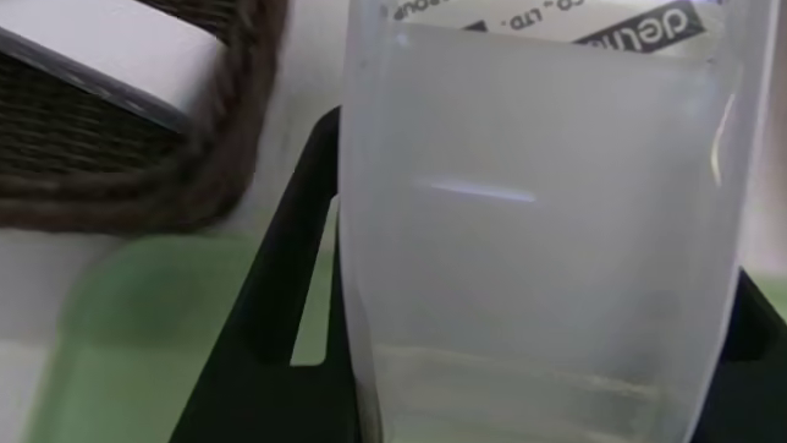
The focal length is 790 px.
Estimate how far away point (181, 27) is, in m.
0.281
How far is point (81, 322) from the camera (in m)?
0.302
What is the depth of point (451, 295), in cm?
6.7
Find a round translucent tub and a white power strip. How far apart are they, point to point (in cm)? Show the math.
Round translucent tub: pixel (560, 191), depth ~ 6.4 cm
White power strip: pixel (34, 9), depth ~ 28.3 cm
Offset in the image plane ~ 15.7 cm
Depth offset = 28.3 - 6.4 = 21.9 cm
Total distance = sqrt(offset in the image plane**2 + depth offset**2) = sqrt(15.7**2 + 21.9**2) = 26.9 cm
